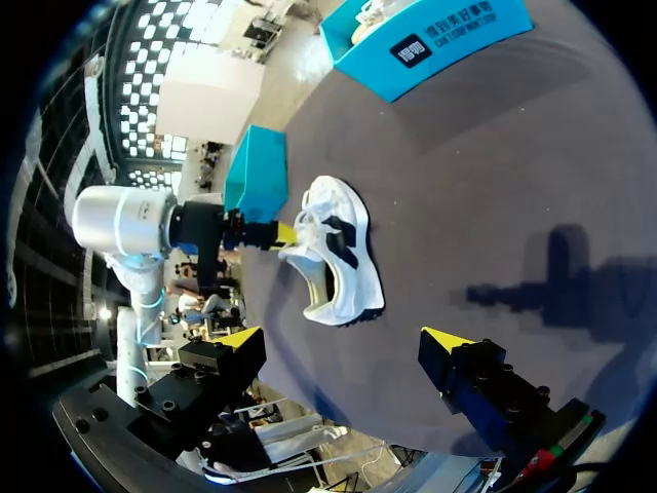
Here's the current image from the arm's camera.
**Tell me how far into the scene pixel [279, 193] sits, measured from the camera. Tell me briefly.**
Roughly 24.1 inches.

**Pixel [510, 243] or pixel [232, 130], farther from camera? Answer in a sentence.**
Pixel [232, 130] is the farther one.

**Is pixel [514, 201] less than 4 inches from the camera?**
No.

